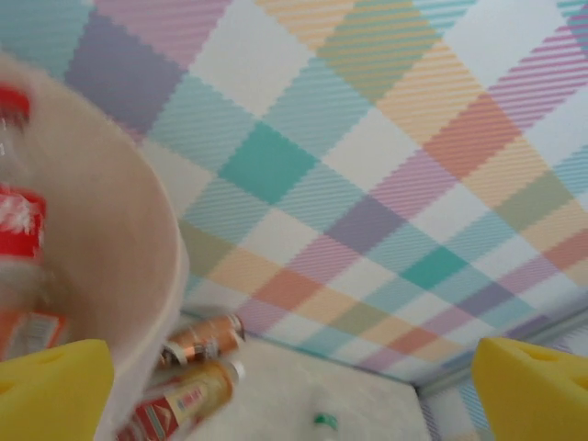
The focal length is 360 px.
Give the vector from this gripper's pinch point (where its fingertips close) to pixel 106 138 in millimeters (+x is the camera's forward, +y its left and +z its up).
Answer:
(198, 149, 103)

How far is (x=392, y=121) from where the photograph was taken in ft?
1.331

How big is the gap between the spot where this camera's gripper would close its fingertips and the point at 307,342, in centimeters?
65.8

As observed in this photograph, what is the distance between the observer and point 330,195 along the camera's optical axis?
0.469 m

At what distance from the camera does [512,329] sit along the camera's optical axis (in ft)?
2.587

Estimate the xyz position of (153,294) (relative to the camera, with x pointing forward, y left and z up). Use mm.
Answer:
(237, 89, -48)

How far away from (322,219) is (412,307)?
1.006ft

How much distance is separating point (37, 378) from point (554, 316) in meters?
0.938

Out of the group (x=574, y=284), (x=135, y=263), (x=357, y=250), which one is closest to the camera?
(x=135, y=263)

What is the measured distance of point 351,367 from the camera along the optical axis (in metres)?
0.796

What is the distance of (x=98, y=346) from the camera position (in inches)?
3.44

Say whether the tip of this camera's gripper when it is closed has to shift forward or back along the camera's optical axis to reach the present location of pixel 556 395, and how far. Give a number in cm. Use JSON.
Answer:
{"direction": "back", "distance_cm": 2.7}

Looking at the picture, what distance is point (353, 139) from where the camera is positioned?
41.6cm

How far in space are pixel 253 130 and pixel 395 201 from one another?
0.219 m

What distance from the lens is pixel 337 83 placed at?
369 millimetres

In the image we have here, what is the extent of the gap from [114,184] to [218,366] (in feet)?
1.007

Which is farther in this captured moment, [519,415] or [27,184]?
[27,184]

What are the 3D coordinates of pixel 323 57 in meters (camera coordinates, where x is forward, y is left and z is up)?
(0.350, -0.034, 0.160)

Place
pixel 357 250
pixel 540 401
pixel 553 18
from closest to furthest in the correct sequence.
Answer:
pixel 540 401
pixel 553 18
pixel 357 250

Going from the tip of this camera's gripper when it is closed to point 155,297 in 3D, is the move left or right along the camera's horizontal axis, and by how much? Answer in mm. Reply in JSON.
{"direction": "left", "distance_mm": 85}

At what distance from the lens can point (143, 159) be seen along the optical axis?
287mm

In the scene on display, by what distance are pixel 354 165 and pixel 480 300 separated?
1.447 ft

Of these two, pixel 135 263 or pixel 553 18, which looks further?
pixel 553 18

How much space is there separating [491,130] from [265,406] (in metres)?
0.515

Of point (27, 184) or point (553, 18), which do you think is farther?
point (553, 18)

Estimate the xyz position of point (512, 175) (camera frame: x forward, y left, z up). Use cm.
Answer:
(48.0, -30.0, 6.1)

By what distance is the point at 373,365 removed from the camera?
2.705 ft
